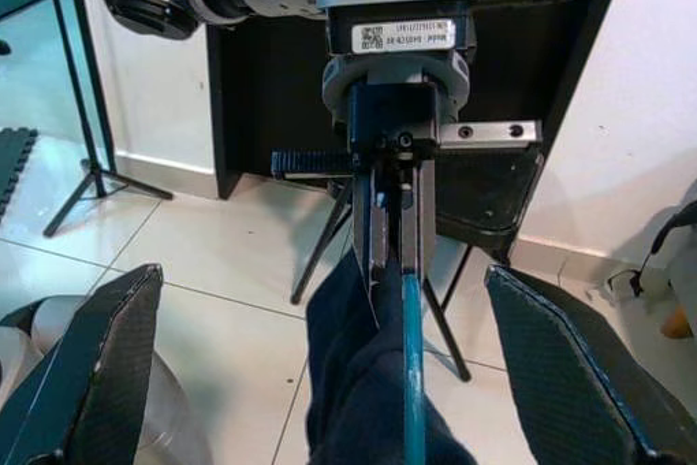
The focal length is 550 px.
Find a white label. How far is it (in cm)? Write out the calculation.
Pixel: (413, 34)
Opposite edges: (351, 38), (455, 33)
Size in pixels = sqrt((455 - 351)**2 + (38 - 33)**2) = 104 px
True size ~ 4.1 cm
Depth = focal length * true size / size in pixels = 550 * 4.1 / 104 = 21.7 cm
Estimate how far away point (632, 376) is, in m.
0.075
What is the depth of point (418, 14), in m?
0.213
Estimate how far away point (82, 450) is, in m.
0.072
